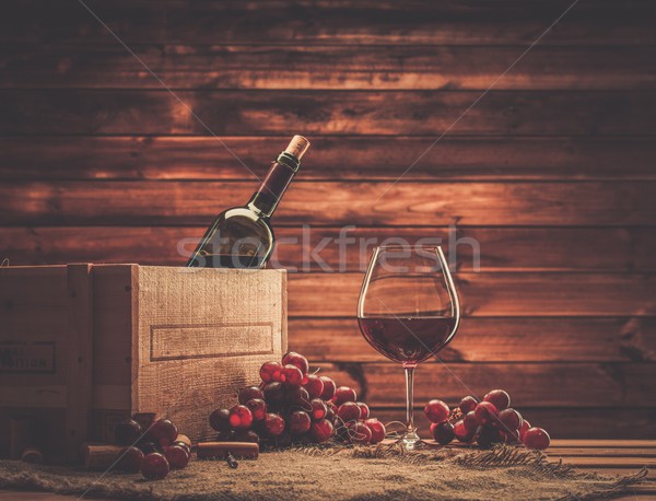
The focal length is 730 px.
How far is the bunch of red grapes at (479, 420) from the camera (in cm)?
99.1
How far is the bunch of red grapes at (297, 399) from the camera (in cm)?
101.9
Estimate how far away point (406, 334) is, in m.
0.981
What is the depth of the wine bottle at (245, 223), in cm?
131.5
